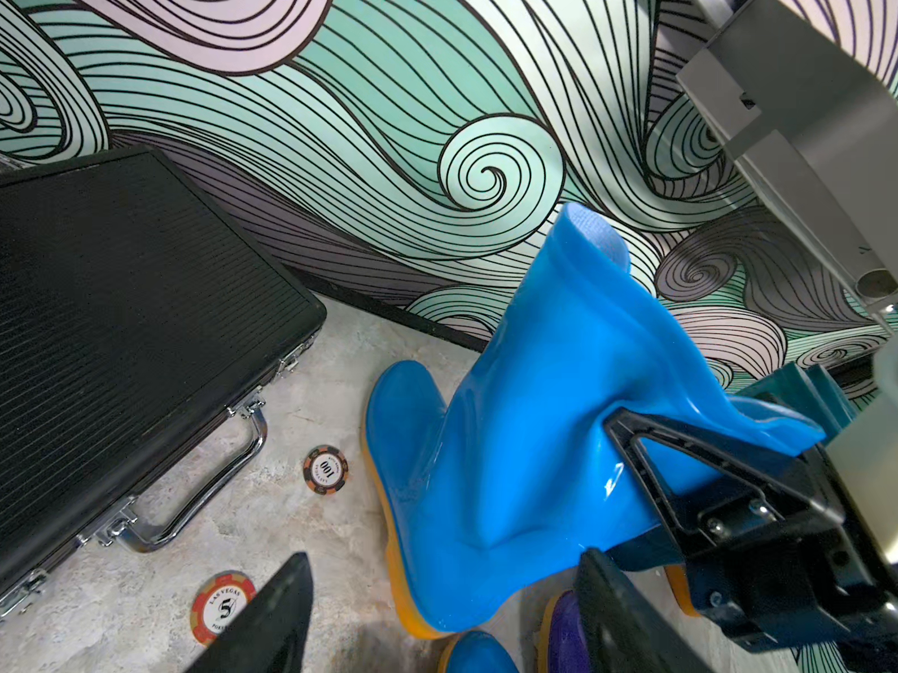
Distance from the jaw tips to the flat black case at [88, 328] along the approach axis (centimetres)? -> about 15.9 centimetres
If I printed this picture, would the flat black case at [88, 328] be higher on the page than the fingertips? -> yes
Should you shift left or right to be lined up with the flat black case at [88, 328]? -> left
